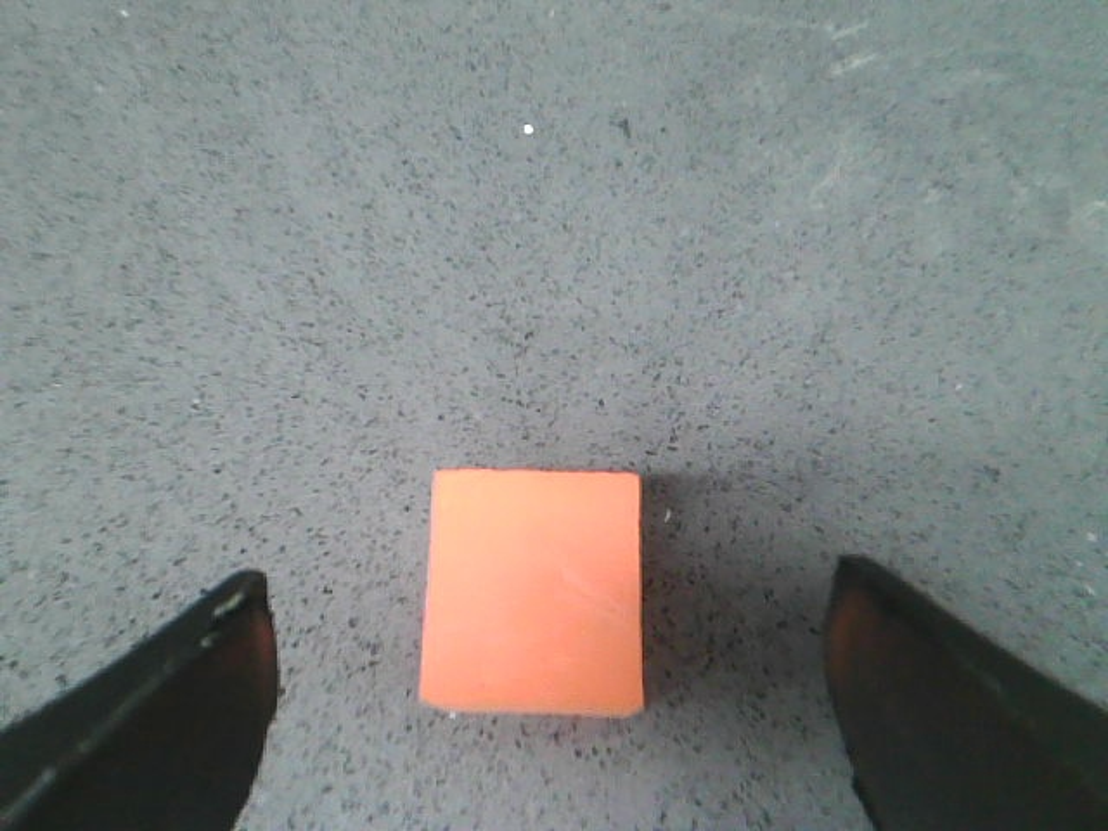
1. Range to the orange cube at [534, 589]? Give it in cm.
23.2 centimeters.
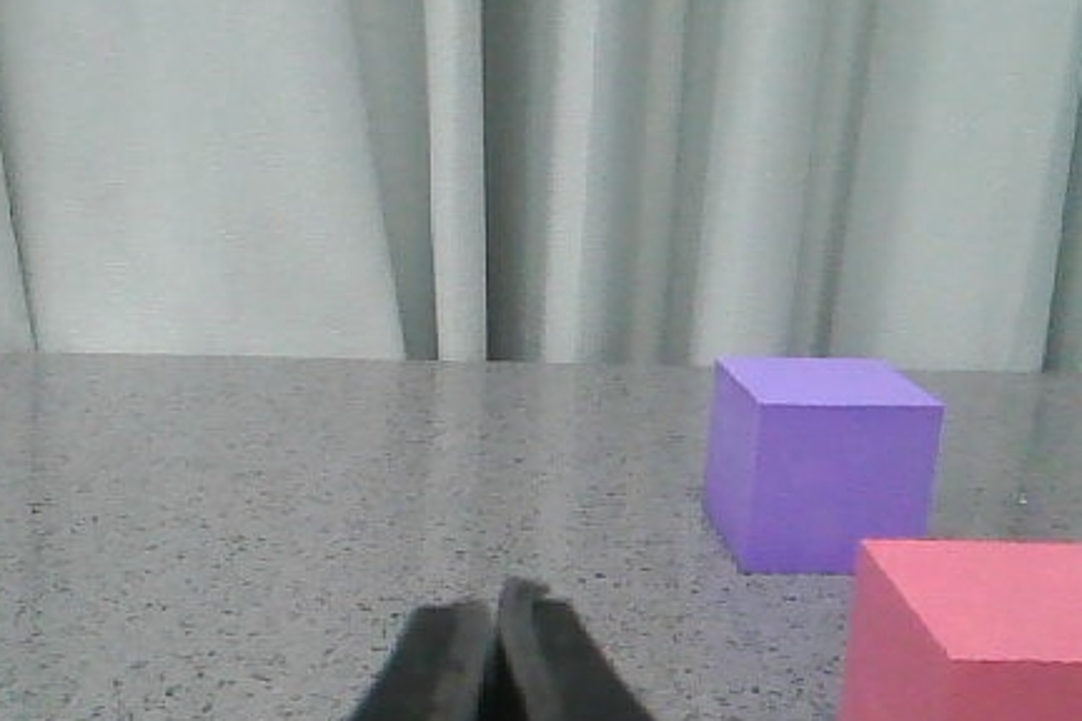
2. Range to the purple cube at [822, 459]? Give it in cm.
40.1 centimeters.
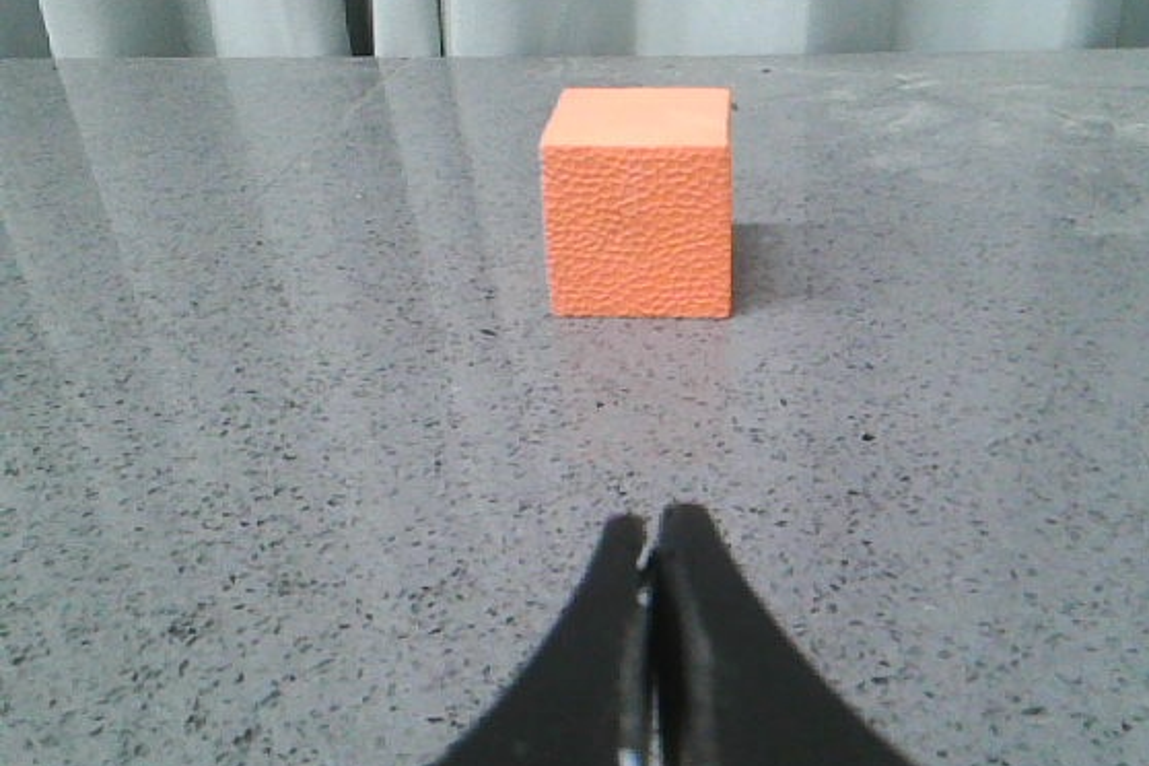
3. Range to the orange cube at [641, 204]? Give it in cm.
31.5 centimeters.
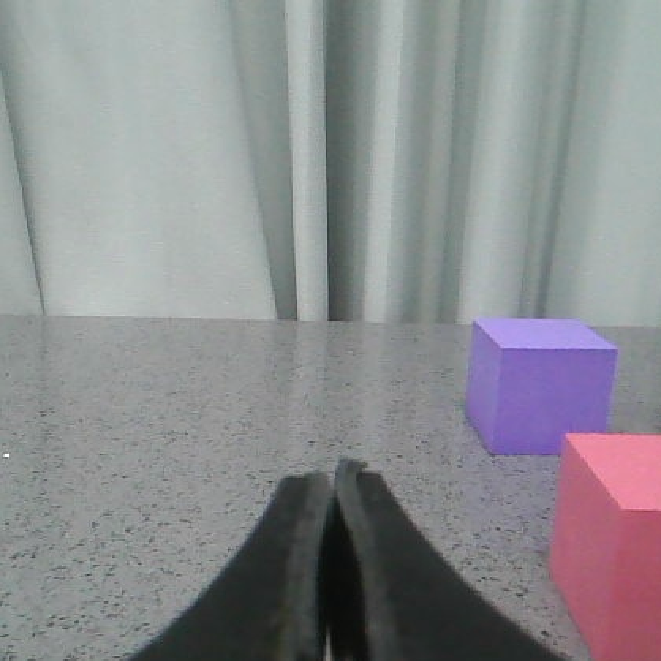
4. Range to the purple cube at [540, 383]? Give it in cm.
40.1 centimeters.
